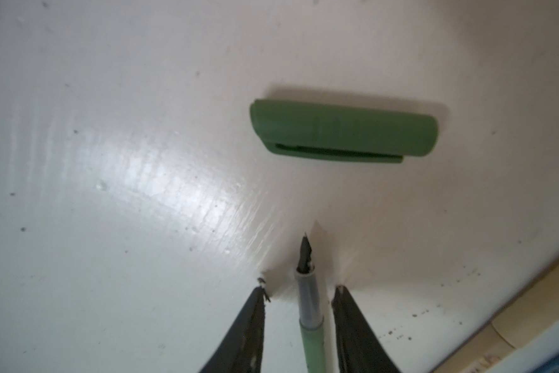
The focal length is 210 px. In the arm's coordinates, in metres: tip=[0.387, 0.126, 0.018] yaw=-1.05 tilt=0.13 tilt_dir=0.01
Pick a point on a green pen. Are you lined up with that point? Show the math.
Green pen: pixel (312, 325)
Spot straight below the gripper: (296, 294)
Gap right in the picture: about 0.006 m
Gap up in the picture: about -0.017 m
Picture right, in the arm's axes = (cos(yaw), sin(yaw)) = (cos(-1.05), sin(-1.05)) = (0.498, -0.867)
Picture up, in the arm's axes = (-sin(yaw), cos(yaw)) = (0.867, 0.498)
Move = gap right * picture right + gap up * picture up = 0.006 * (0.498, -0.867) + (-0.017) * (0.867, 0.498) = (-0.012, -0.014) m
Target = tip + move = (0.387, 0.126) + (-0.012, -0.014) = (0.375, 0.112) m
Length of the move = sqrt((-0.012)^2 + (-0.014)^2) = 0.018 m
Lined up (within 0.02 m)? 0.018 < 0.02, so yes
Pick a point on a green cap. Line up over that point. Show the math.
Green cap: pixel (345, 132)
Spot straight below the gripper: (296, 294)
Gap right in the picture: about 0.014 m
Gap up in the picture: about 0.069 m
Picture right, in the arm's axes = (cos(yaw), sin(yaw)) = (cos(-1.05), sin(-1.05)) = (0.498, -0.867)
Picture up, in the arm's axes = (-sin(yaw), cos(yaw)) = (0.867, 0.498)
Move = gap right * picture right + gap up * picture up = 0.014 * (0.498, -0.867) + 0.069 * (0.867, 0.498) = (0.067, 0.022) m
Target = tip + move = (0.387, 0.126) + (0.067, 0.022) = (0.454, 0.148) m
Length of the move = sqrt(0.067^2 + 0.022^2) = 0.071 m
Already lined up (within 0.02 m)? 0.071 >= 0.02, so no
